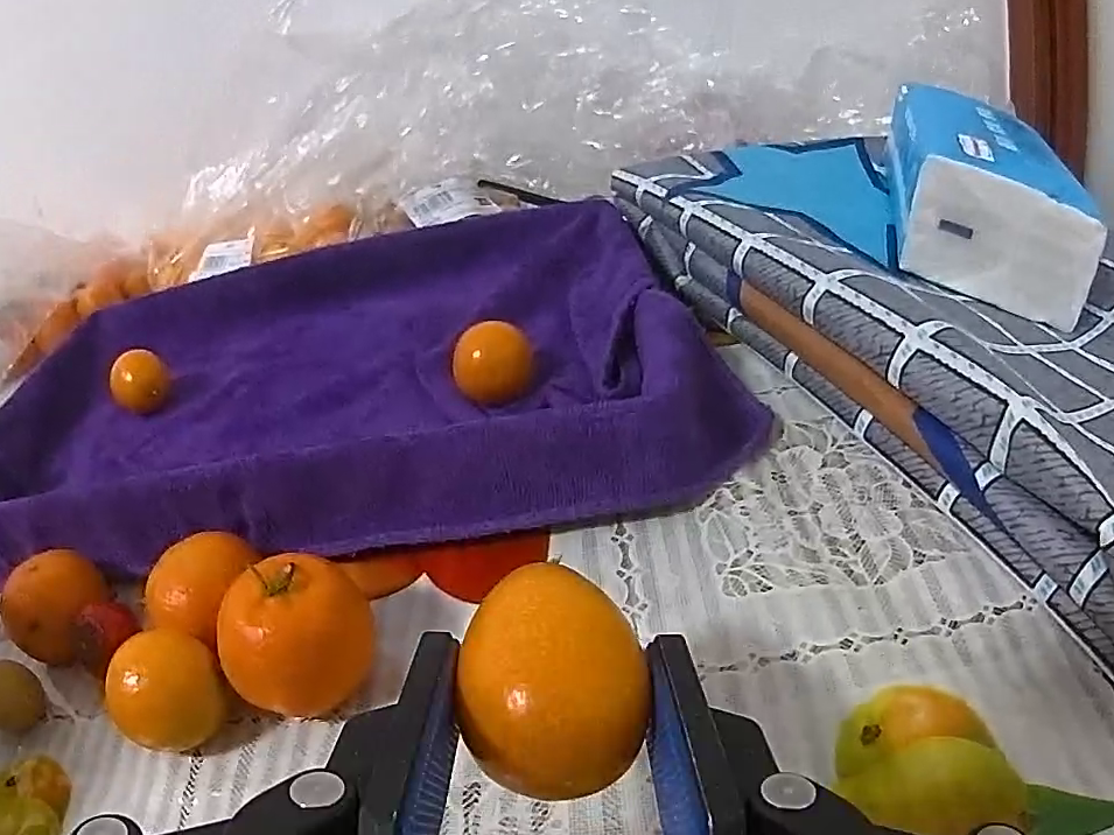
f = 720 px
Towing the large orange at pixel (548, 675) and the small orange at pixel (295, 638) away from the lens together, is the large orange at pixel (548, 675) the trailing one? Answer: yes
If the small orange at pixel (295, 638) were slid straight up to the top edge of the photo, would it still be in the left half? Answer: yes
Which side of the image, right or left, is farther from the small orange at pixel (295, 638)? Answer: right
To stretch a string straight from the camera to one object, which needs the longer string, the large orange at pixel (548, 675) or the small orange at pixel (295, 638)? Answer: the small orange
